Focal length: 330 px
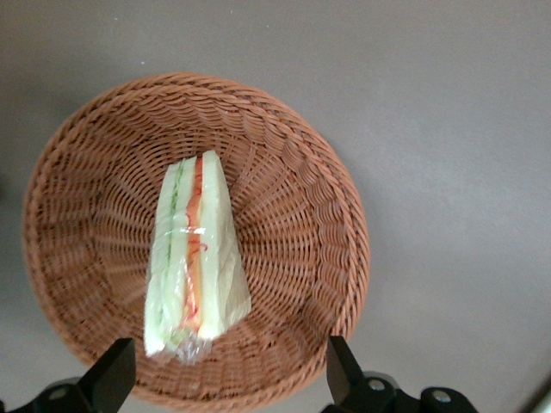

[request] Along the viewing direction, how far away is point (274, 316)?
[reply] 32.1 centimeters
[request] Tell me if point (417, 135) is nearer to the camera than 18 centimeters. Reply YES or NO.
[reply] NO
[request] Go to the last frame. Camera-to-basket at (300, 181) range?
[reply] 29.3 centimeters
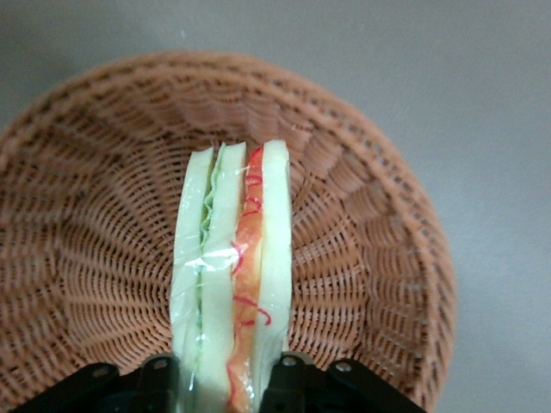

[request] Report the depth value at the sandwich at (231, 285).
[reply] 12.4 centimeters
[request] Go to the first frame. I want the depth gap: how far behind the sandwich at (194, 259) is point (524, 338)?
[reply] 9.3 centimeters
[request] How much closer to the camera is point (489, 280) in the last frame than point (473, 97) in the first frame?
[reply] 4.8 centimeters
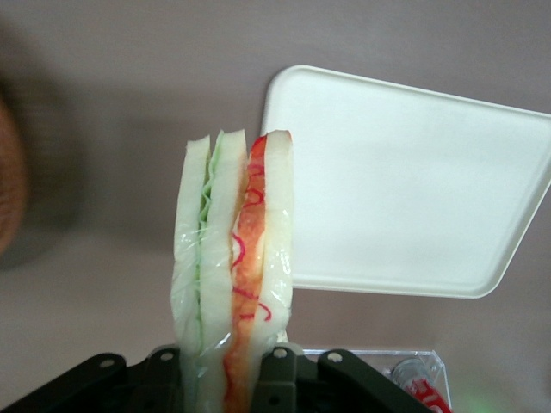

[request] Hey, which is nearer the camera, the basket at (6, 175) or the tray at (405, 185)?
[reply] The basket
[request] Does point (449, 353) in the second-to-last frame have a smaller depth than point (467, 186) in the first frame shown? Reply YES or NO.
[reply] YES
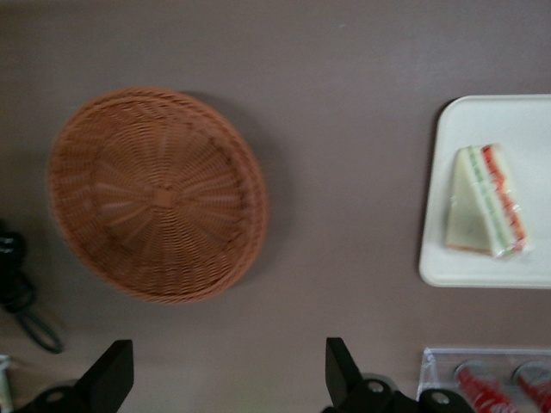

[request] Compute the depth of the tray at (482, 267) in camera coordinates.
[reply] 48.5 centimeters
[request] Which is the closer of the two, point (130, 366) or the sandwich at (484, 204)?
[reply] Point (130, 366)
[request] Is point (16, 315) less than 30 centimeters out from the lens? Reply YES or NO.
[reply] NO
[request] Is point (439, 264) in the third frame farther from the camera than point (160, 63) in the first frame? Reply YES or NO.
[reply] YES
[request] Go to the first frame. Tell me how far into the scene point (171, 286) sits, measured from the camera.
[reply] 21.5 centimeters
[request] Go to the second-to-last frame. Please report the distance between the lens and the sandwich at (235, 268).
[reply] 13.0 centimeters
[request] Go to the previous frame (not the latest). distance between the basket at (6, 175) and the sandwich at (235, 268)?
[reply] 28.9 centimeters
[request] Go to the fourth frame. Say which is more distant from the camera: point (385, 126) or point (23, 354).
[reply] Point (23, 354)
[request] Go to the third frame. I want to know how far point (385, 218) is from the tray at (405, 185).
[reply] 4.9 centimeters
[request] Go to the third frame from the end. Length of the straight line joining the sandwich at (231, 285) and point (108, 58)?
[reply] 19.1 centimeters
